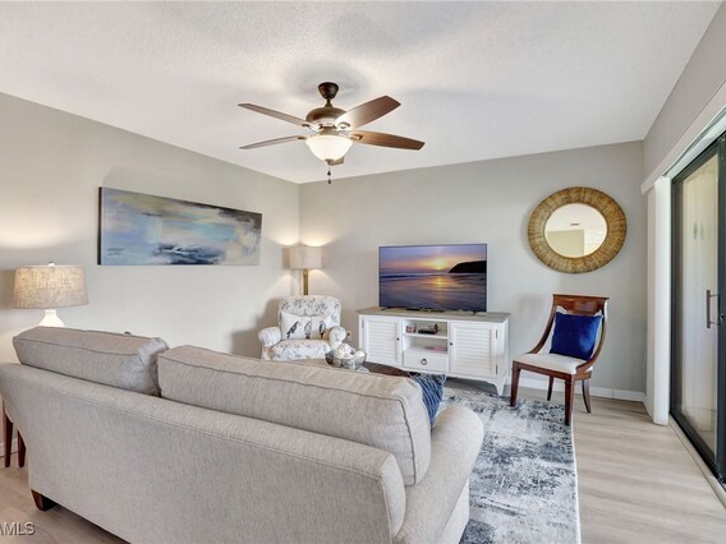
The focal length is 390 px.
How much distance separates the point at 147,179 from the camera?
11.1 feet

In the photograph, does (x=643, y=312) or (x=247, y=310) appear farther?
(x=247, y=310)

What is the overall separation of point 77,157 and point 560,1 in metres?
3.28

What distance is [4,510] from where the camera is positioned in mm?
1936

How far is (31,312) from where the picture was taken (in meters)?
2.65

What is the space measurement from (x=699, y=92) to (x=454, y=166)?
2.40 metres

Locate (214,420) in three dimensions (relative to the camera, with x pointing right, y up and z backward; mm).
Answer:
(-459, -459, -1177)

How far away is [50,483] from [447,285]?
347cm

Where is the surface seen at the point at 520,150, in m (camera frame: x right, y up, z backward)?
(1.55, 1.20, -3.82)

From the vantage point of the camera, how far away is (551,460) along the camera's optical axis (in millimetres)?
2403

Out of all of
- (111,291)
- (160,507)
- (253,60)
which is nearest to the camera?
(160,507)

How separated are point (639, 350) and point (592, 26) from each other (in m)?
2.91

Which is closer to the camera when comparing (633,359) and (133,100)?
(133,100)

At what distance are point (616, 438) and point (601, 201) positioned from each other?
2096 mm

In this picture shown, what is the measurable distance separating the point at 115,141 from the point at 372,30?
2.42 m

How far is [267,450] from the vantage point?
1.05m

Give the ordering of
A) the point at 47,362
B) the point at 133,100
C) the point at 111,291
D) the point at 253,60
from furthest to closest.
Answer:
the point at 111,291, the point at 133,100, the point at 253,60, the point at 47,362

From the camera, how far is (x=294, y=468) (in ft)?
3.32

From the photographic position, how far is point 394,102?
2061 millimetres

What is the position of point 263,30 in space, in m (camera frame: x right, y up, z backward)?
(-0.49, 1.19, -1.88)

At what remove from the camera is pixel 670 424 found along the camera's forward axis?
301 cm

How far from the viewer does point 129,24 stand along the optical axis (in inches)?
72.1
